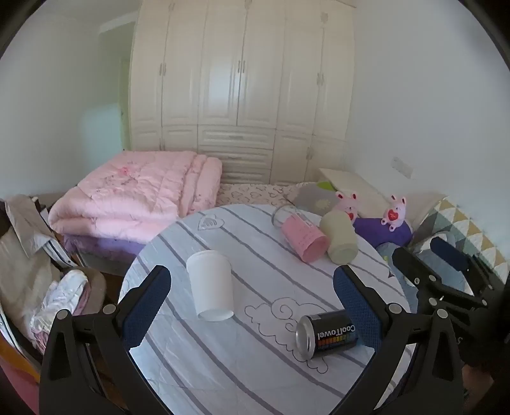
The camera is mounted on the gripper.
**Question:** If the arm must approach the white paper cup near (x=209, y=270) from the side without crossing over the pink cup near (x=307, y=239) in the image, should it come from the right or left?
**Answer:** left

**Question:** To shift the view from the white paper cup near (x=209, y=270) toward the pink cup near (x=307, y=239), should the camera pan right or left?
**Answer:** right

